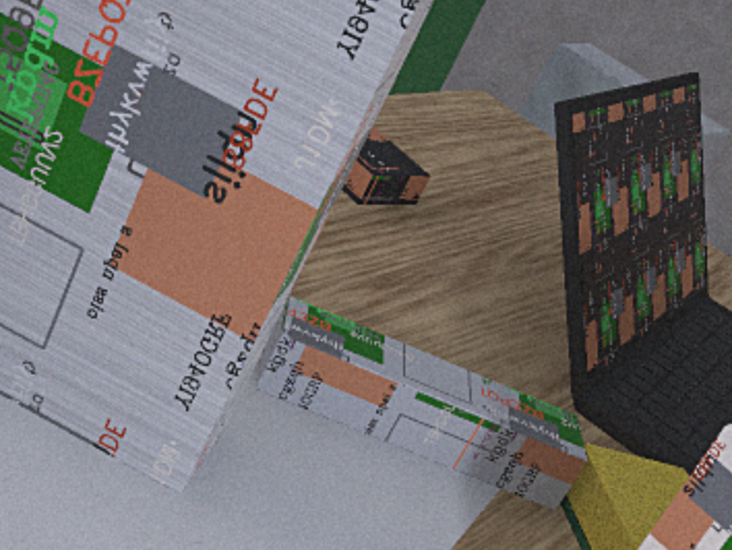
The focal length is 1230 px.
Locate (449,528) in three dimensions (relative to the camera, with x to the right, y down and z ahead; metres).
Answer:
(0.042, 0.127, 0.627)

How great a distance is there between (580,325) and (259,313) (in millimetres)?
319

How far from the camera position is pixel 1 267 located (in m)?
0.535

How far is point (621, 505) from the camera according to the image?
0.645 meters

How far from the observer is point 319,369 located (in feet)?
2.124

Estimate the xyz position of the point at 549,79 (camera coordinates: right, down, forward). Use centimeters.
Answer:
(35.8, -38.3, 241.3)

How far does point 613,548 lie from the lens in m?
0.637

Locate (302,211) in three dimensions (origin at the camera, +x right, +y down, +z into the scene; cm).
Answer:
(-2.5, -2.5, 49.3)

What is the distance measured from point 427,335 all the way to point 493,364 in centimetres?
4.7

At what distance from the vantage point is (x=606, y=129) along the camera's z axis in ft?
2.672

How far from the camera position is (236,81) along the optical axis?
479mm

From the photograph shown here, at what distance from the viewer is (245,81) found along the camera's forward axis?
478mm

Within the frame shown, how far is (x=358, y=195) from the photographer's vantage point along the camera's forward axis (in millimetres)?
915

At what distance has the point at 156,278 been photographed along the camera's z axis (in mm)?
519
